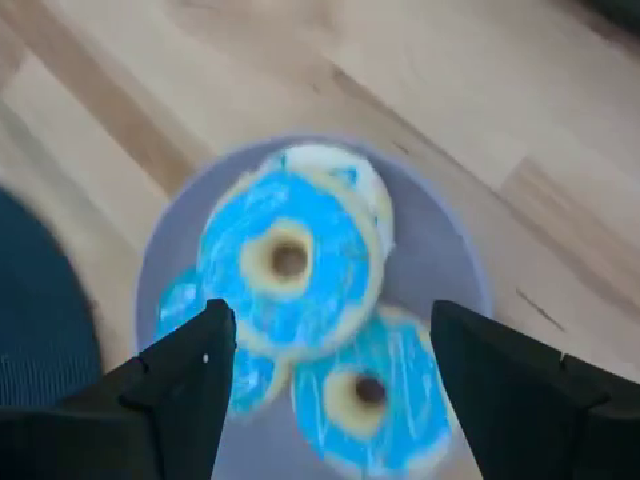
[INFO] the blue donut located at 287,207 from gripper fingertips: 7.5 cm
[INFO] the blue-iced donut located at 374,412 from gripper fingertips: 10.4 cm
